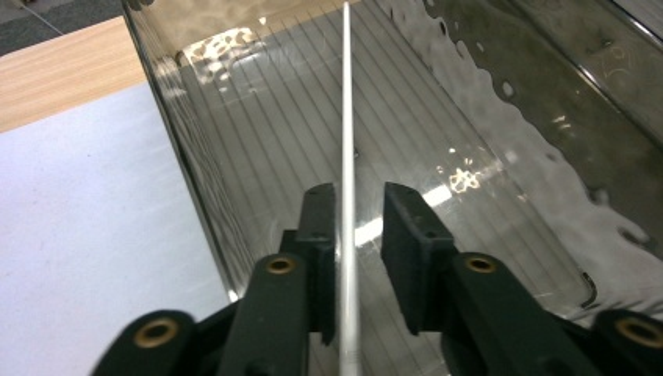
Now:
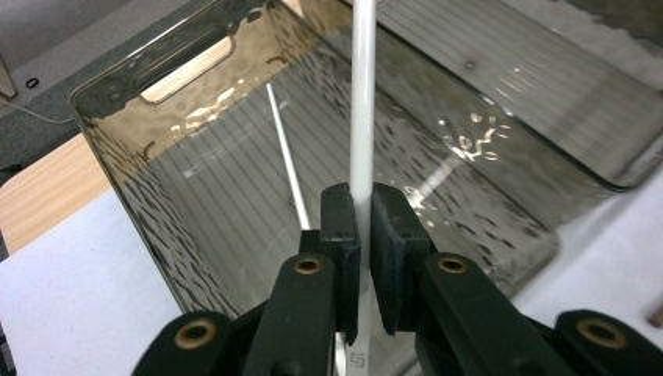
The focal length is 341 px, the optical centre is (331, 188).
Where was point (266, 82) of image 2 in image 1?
[341, 8]
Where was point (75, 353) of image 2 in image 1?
[40, 275]
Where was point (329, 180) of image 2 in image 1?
[399, 137]
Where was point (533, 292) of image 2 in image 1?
hidden
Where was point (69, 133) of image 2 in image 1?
hidden
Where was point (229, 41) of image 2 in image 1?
out of view
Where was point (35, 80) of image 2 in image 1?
out of view
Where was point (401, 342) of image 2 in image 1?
hidden
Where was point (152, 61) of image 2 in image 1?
out of view
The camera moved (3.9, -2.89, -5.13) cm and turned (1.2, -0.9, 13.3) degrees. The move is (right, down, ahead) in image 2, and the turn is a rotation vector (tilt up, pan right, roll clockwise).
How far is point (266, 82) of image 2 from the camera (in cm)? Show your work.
Match in image 1: (341, 8)
Lens distortion: small
Without the rotation = (341, 8) rotated by (-1.2, 0.9, -13.3) degrees = (306, 19)
Parallax in y = 19 - 82 = -63 px
Pixels from centre = 19 - 188 = -169 px
Depth = (focal length * move down - pixels from centre * move ahead) / parallax = (341 * (-2.89) - (-169) * (-5.13)) / (-63) = (-985.49 - 866.97) / (-63) = -1852.46 / (-63) = 29.4 cm
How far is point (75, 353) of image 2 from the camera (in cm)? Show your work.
Match in image 1: (40, 275)
Lens distortion: small
Without the rotation = (40, 275) rotated by (-1.2, 0.9, -13.3) degrees = (75, 345)
Parallax in y = 345 - 353 = -8 px, too small to triangulate
Depth by eye: about 23.2 cm
